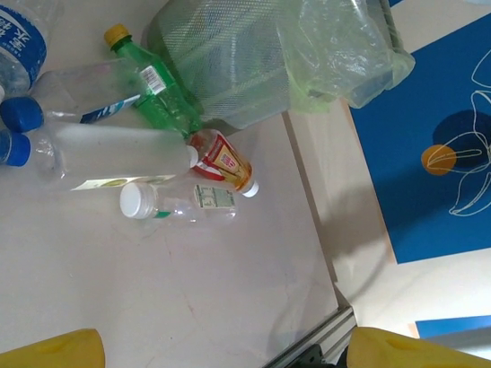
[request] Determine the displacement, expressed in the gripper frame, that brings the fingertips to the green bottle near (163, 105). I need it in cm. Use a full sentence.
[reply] Getting the fingertips onto the green bottle near (163, 105) requires moving 7.4 cm left, 0.4 cm up and 38.8 cm forward.
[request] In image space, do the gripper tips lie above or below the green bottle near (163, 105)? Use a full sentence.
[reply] The gripper tips appear below the green bottle near (163, 105) in the picture.
